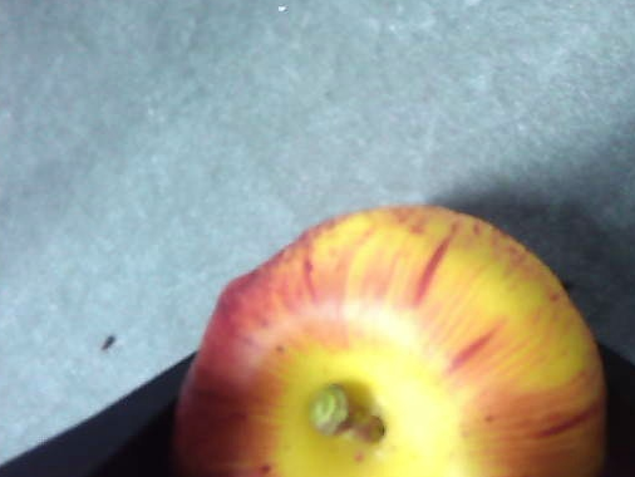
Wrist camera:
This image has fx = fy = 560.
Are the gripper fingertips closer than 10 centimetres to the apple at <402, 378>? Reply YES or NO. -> YES
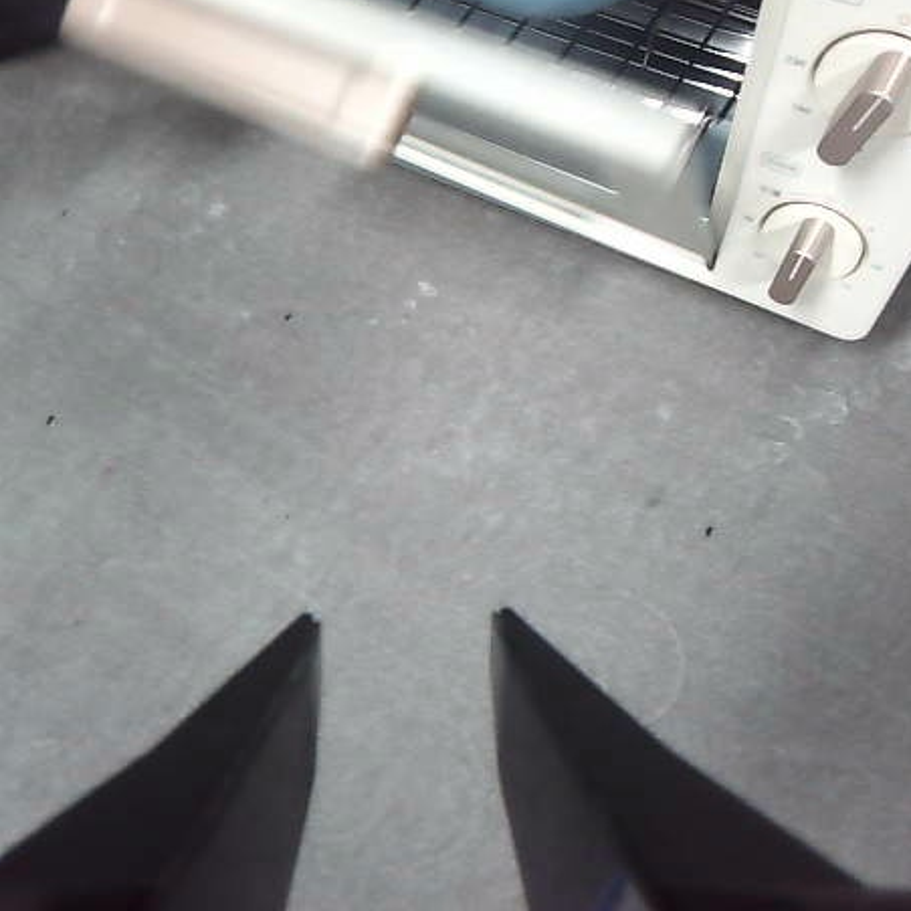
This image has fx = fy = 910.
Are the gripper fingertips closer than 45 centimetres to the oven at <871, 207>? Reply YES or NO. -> YES
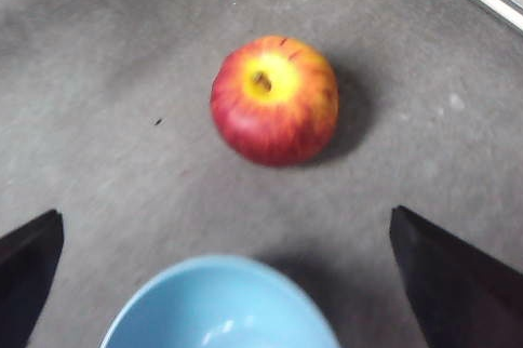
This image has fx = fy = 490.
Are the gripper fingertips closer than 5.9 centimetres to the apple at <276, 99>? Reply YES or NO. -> NO
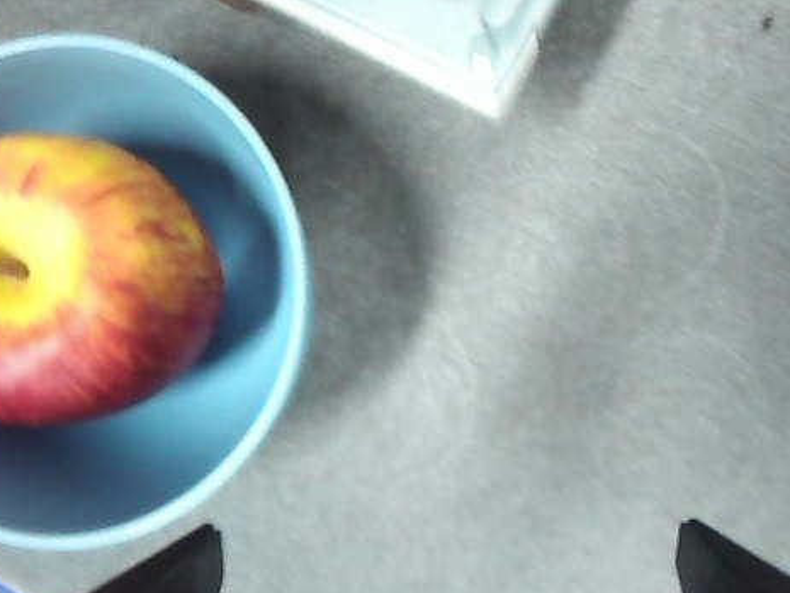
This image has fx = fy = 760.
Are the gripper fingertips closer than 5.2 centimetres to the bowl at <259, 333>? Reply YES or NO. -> NO
